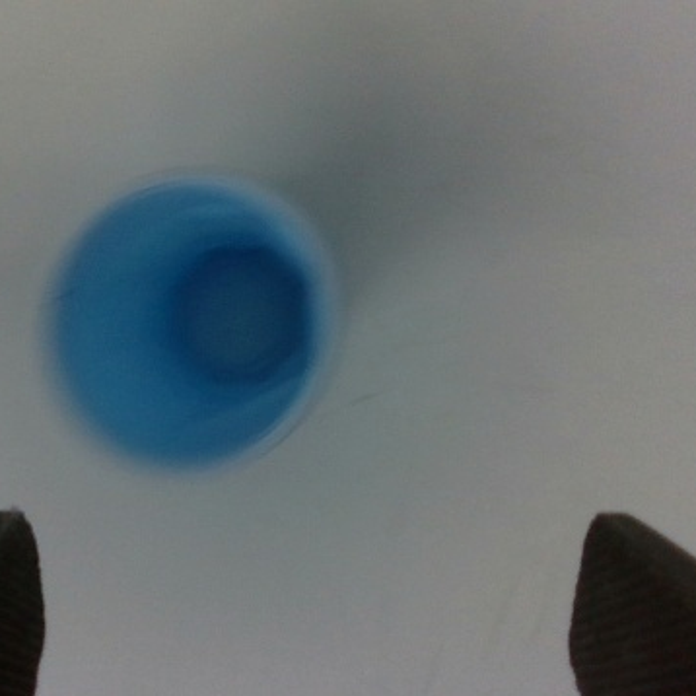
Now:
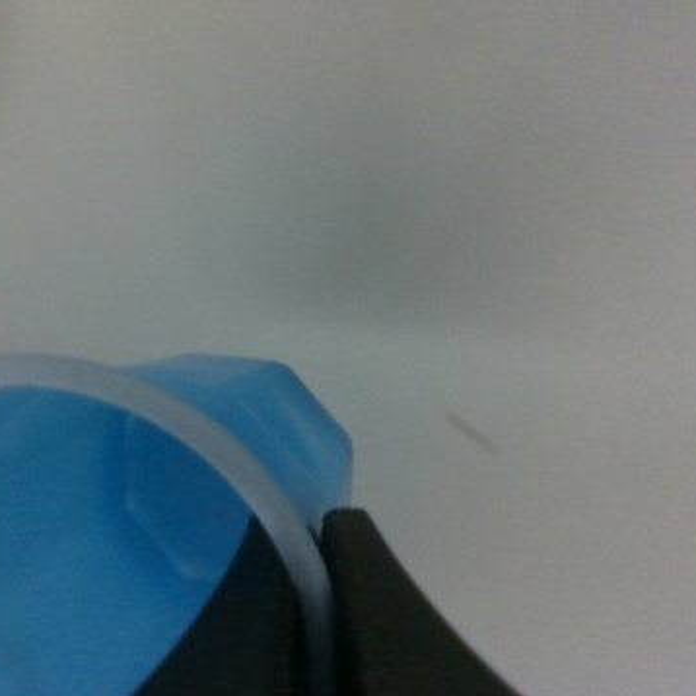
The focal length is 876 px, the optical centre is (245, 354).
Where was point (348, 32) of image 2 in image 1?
out of view
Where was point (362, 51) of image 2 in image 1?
out of view
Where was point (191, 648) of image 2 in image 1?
on the gripper
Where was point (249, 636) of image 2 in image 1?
on the gripper
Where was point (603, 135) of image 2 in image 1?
out of view
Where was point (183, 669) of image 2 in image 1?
on the gripper
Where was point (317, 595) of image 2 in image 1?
on the gripper
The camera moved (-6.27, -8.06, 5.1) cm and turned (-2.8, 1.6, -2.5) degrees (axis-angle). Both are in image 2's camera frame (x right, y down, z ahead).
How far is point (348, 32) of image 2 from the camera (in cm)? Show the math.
Same point in image 1: out of view, so can't triangulate
Depth by eye ~ 21.9 cm
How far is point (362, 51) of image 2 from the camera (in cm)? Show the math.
Same point in image 1: out of view, so can't triangulate
Depth by eye ~ 21.9 cm
